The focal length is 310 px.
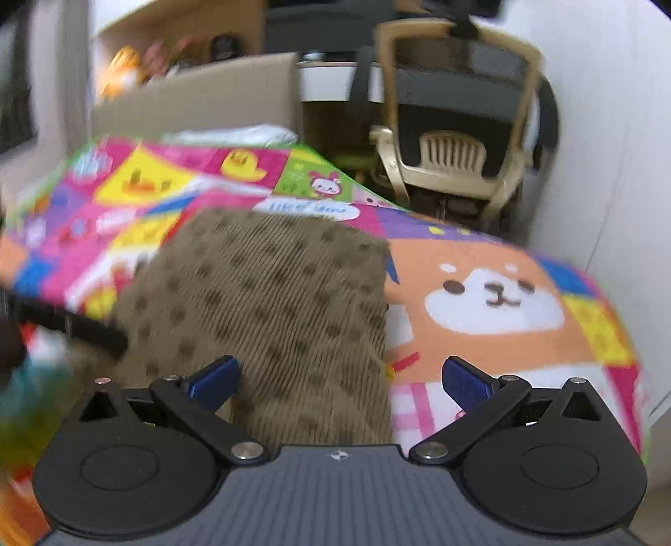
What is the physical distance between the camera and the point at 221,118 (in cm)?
113.5

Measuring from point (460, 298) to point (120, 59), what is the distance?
2.488 meters

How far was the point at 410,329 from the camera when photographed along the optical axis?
23.3cm

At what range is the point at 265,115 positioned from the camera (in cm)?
112.8

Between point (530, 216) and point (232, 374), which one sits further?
point (530, 216)

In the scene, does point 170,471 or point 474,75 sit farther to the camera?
point 474,75

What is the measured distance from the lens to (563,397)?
0.067 m

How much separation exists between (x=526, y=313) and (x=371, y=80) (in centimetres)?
83.4

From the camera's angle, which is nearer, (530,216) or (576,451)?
(576,451)

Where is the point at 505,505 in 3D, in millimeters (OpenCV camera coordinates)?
(27, 37, 37)

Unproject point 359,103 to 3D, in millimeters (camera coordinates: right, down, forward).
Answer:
(59, -541, 829)

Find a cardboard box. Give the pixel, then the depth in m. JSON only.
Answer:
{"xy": [197, 97], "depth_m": 1.083}

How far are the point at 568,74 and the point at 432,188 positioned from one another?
0.527 metres

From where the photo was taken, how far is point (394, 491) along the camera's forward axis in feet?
0.149

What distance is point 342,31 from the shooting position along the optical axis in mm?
1195

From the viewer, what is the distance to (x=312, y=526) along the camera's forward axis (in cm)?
3.7

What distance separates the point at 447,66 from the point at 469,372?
2.923 feet

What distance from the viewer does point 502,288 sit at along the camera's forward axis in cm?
25.9
